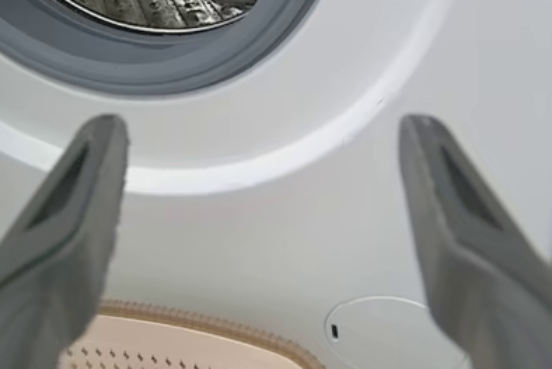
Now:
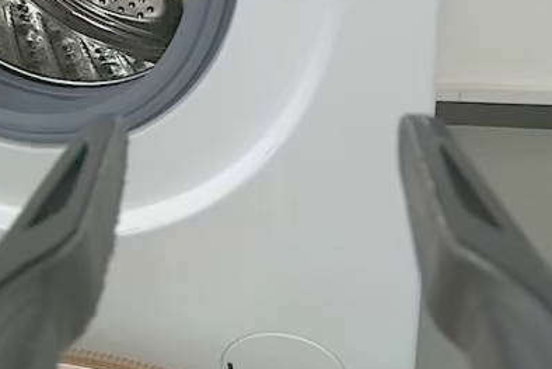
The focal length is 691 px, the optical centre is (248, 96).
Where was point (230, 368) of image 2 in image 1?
[334, 330]
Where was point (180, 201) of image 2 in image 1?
[281, 155]
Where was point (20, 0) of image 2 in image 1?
out of view
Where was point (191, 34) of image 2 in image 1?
out of view
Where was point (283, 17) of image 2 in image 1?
out of view
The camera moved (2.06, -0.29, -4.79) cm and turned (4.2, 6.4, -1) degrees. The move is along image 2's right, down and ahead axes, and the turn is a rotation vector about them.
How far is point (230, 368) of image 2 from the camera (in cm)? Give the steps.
Match in image 1: (334, 330)
Lens distortion: small
With the camera's turn undone = (334, 330) rotated by (-4.2, -6.4, 1) degrees = (253, 387)
Parallax in x = 253 - 230 = 23 px
Pixels from centre = 253 - 248 = 5 px
Depth = (focal length * move right - pixels from centre * move ahead) / parallax = (691 * 2.06 - 5 * (-4.79)) / 23 = (1423.46 - (-23.95)) / 23 = 1447.41 / 23 = 62.9 cm
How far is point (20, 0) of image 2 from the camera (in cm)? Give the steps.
Match in image 1: out of view, so can't triangulate
Estimated depth ~ 80.4 cm
